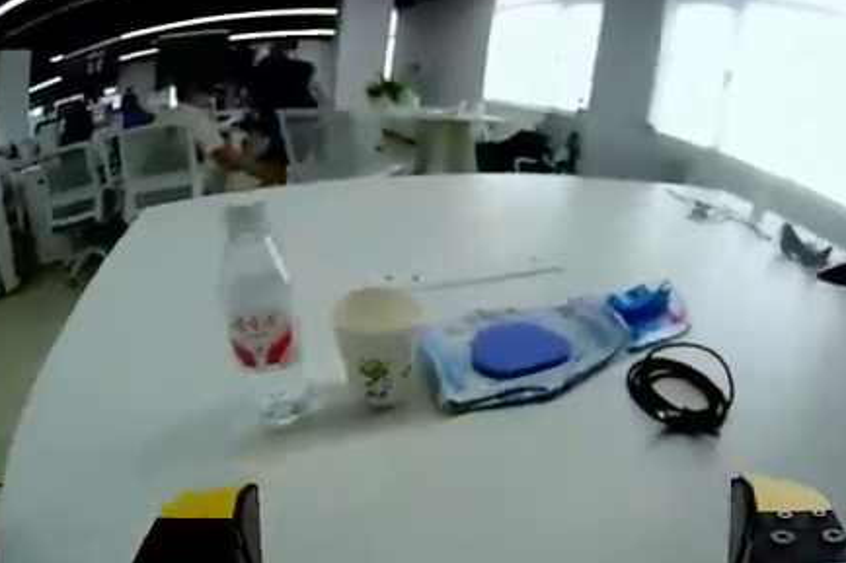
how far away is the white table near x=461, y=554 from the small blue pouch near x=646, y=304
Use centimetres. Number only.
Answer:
37.5
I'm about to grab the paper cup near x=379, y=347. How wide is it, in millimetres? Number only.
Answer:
59
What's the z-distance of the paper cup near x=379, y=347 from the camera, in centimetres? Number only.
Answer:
29.1
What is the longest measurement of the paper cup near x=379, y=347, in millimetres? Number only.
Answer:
99
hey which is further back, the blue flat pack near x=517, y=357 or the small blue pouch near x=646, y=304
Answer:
small blue pouch
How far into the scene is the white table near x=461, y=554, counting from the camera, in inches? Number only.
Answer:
8.9
